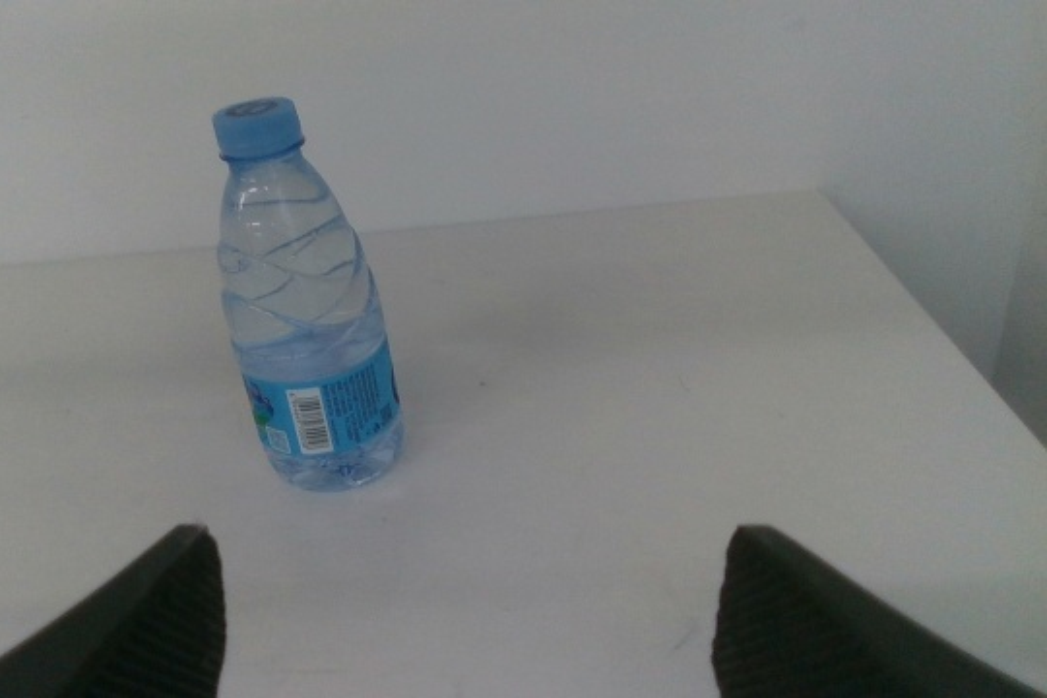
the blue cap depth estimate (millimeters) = 315
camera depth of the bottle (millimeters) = 341
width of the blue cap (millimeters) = 30
